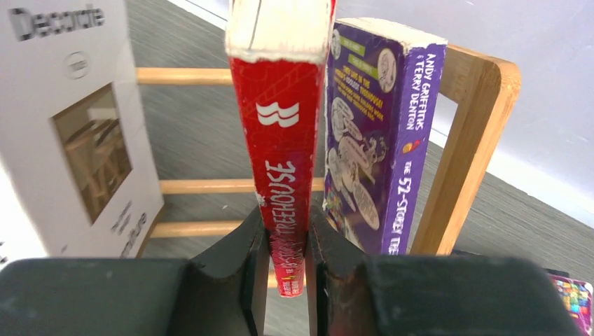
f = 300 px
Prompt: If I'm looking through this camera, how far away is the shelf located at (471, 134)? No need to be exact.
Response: 7 in

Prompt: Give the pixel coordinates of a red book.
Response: (280, 140)

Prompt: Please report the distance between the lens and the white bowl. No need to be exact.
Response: No white bowl in view, so I can't say.

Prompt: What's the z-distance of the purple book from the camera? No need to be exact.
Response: 7 in

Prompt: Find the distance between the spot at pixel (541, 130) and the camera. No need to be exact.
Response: 14 in

